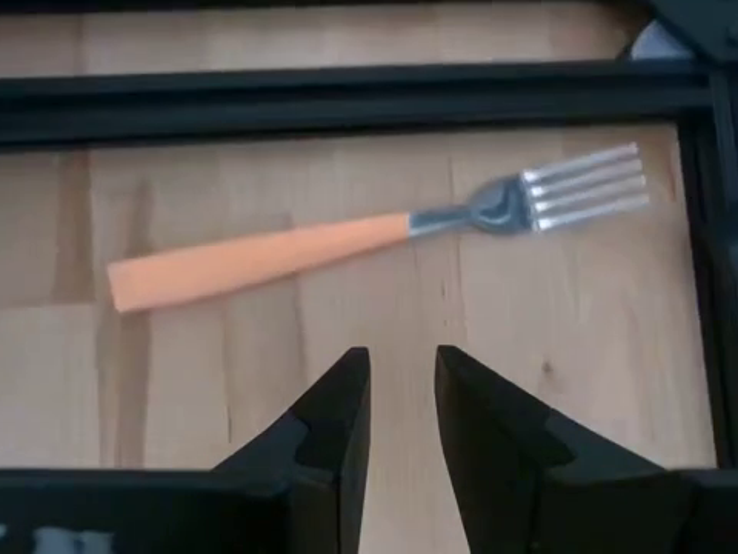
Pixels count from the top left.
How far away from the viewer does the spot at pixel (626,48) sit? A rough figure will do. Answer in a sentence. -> The spot at pixel (626,48) sits about 20 cm away.
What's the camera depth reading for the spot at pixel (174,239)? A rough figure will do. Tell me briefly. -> Close to 19 cm.
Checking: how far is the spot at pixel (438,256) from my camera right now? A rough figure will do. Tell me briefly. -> 20 cm from the camera.
